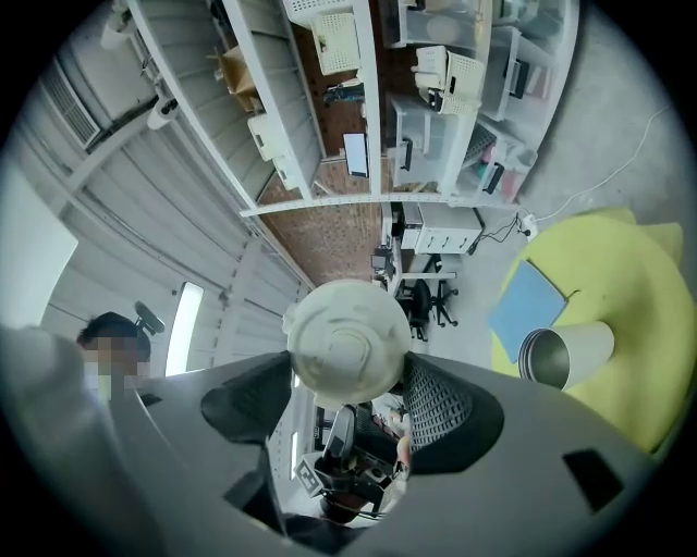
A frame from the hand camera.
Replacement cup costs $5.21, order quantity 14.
[request] Between the round white lid at (x=350, y=335) and point (x=353, y=271), which is nearer the lens?
[reply] The round white lid at (x=350, y=335).
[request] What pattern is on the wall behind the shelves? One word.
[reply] brick
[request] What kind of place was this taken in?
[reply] indoor workshop or lab
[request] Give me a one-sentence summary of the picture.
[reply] A fisheye view from a gripper holding a round white lid-like object, with storage shelves above and a yellow-covered table with a metal cup and a blue item to the right.
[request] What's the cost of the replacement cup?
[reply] $5.21
